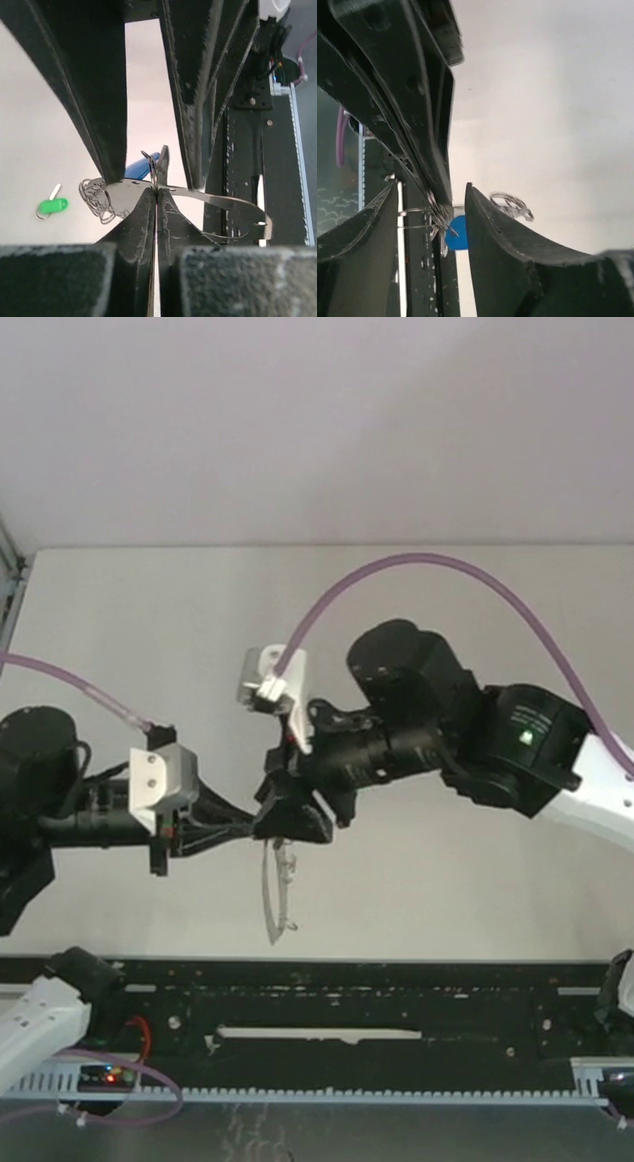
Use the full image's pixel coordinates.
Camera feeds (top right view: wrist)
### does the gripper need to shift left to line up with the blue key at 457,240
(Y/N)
N

